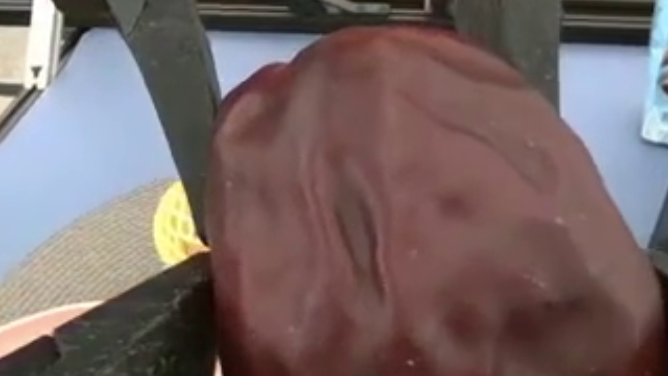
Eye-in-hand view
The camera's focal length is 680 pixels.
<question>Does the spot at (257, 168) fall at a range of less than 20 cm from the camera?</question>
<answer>yes</answer>
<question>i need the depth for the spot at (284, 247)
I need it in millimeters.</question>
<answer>90 mm</answer>
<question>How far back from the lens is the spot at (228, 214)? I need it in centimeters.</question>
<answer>9.5 cm</answer>
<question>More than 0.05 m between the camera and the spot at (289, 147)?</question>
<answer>yes</answer>
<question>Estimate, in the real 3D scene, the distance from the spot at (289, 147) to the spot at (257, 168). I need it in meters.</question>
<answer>0.005 m</answer>
